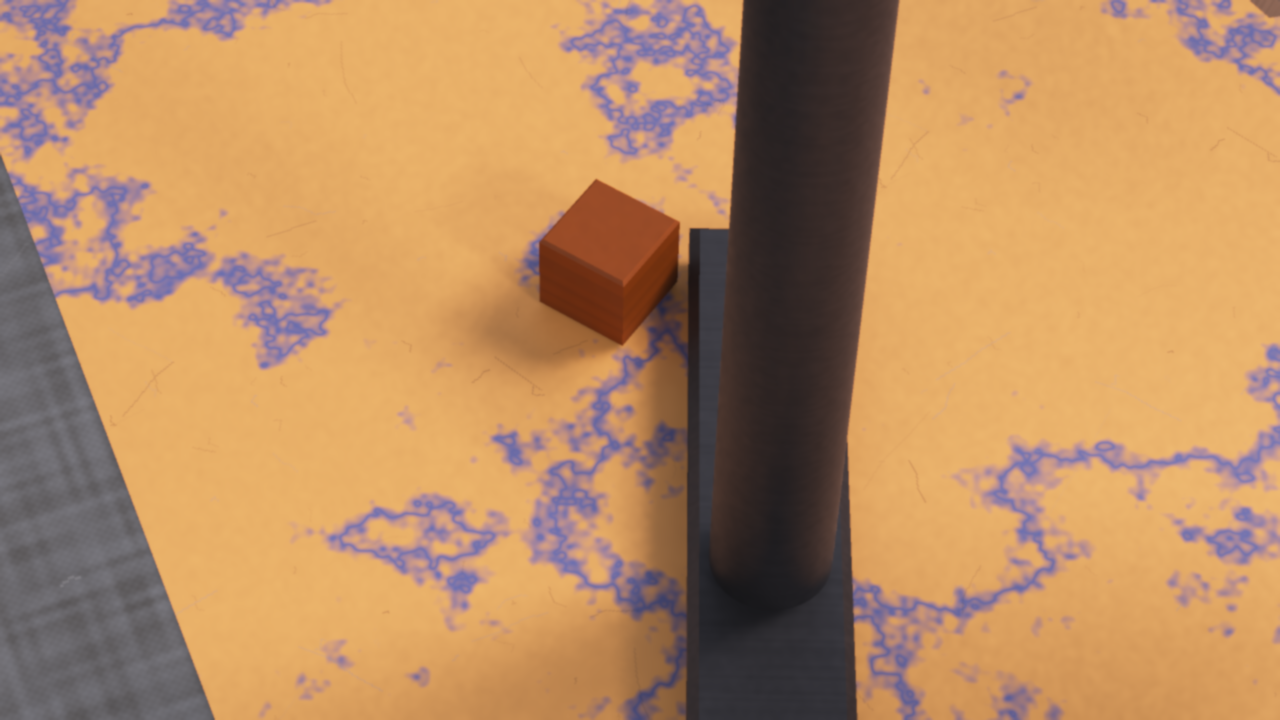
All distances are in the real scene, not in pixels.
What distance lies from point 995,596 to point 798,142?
14.5 cm

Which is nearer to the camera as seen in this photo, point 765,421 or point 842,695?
point 765,421

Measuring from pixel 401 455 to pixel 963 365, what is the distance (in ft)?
0.366

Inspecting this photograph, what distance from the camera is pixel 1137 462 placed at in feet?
1.911

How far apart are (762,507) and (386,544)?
0.273ft

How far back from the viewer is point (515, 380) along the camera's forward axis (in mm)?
592

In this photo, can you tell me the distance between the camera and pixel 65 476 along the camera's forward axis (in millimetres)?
577

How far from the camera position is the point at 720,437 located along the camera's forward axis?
0.518 metres

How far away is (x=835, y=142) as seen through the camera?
447 mm

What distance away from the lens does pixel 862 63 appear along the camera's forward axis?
17.14 inches

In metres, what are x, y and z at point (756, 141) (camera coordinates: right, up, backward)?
(0.017, 0.033, -0.452)

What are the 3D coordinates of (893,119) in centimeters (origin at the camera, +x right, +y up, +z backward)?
(5.3, 5.0, -63.6)

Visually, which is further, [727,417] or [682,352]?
[682,352]

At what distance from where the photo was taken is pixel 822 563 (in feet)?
1.776

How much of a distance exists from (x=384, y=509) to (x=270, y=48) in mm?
123

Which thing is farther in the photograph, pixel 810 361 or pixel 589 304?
pixel 589 304

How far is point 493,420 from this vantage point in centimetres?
58.6
